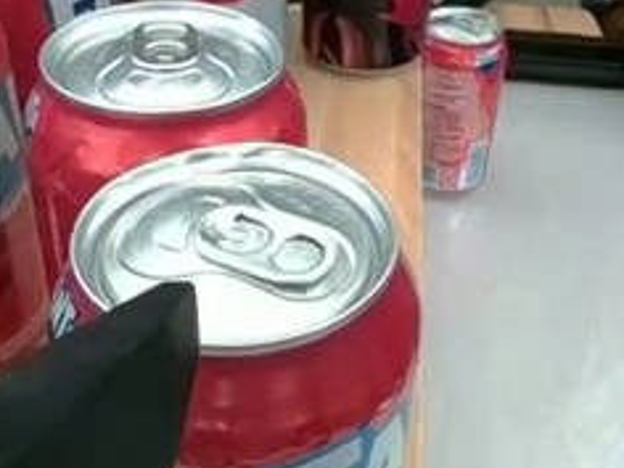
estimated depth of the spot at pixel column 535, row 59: 29.9 inches
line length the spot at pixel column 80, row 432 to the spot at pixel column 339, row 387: 2.4 inches
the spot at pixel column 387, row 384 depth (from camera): 5.6 inches
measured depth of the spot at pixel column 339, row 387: 5.3 inches
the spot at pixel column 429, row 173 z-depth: 23.7 inches
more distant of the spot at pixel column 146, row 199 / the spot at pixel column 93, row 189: the spot at pixel column 93, row 189
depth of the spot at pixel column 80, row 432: 3.1 inches
